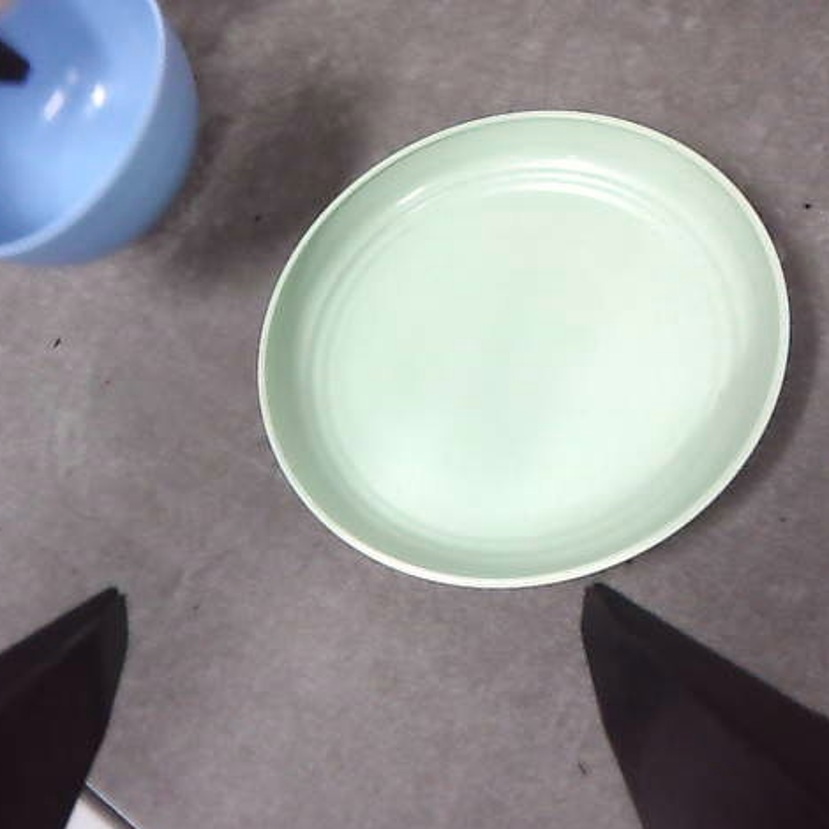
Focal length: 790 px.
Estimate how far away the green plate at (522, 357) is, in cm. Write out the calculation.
Actual span ≈ 19.7 cm
Edge pixels: (261, 350), (785, 350)
Span in the image = 785 − 261 = 524 px
Depth = focal length × actual span ÷ span in the image = 790 × 19.7 ÷ 524 = 29.7 cm
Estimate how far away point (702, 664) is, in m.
0.094
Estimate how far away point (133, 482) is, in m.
0.363
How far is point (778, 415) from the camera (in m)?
0.286
